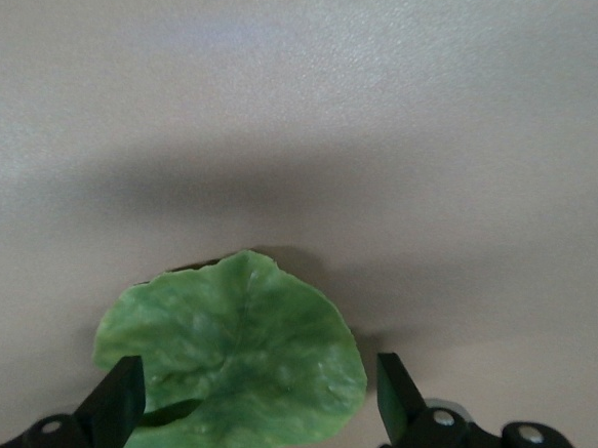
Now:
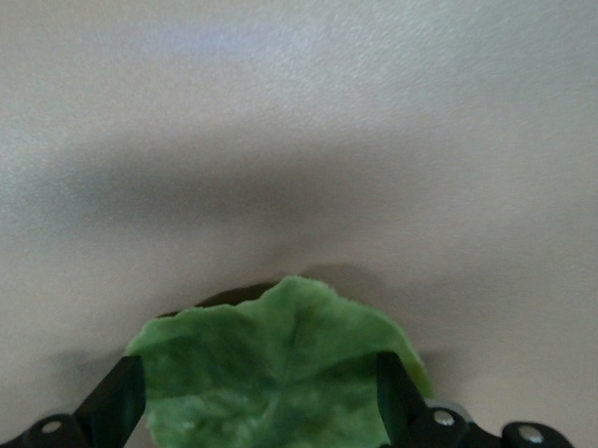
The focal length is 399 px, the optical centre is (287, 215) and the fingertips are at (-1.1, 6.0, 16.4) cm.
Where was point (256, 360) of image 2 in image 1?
[214, 321]
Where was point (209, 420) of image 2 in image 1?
[174, 374]
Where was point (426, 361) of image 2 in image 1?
[358, 336]
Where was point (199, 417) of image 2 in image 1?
[166, 372]
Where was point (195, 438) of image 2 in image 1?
[161, 388]
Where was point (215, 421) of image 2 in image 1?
[180, 375]
